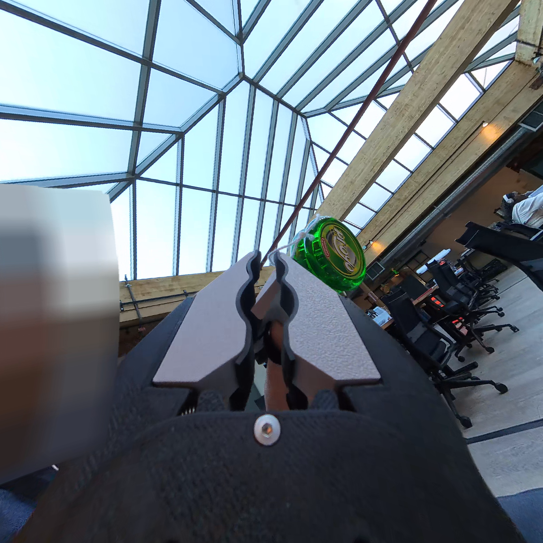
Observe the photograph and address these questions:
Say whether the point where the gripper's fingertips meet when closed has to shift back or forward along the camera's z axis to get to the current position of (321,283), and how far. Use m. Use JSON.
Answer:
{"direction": "back", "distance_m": 0.050}

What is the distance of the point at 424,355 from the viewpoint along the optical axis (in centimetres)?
176.6

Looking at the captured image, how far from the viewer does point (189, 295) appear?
4723mm

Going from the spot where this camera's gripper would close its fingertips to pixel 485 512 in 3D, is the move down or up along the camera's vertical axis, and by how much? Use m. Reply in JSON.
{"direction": "down", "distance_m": 0.058}

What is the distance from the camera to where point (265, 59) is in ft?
15.52

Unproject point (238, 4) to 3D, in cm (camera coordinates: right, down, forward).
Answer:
(-52.6, -423.1, 360.5)

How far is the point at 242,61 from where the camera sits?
4.50m

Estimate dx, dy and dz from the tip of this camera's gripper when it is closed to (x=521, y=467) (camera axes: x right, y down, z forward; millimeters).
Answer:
(1172, 934, 915)

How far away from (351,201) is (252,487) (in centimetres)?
493.1

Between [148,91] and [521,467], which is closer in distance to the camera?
[521,467]

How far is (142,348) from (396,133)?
4.92 meters

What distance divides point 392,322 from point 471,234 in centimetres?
90.7

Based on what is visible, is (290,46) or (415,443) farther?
(290,46)

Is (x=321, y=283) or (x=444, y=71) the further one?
(x=444, y=71)

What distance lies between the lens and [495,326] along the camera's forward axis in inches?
101.77

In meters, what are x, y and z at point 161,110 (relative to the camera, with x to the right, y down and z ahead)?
(-1.827, -2.680, 3.797)

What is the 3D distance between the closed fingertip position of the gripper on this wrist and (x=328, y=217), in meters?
0.05

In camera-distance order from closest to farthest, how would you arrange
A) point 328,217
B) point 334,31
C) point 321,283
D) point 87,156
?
point 321,283 → point 328,217 → point 87,156 → point 334,31

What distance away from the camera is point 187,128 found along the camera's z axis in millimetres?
4299

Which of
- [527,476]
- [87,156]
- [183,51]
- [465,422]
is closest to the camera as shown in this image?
[527,476]

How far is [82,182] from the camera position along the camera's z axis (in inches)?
127.76

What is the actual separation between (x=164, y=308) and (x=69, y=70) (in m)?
3.40

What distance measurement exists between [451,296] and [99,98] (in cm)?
499.4

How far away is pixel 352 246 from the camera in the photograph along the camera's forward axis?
0.555 feet

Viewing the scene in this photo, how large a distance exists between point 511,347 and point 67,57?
213.03 inches

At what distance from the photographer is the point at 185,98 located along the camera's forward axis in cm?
403.5

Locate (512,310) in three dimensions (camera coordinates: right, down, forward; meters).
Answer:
(3.400, 0.546, 3.220)
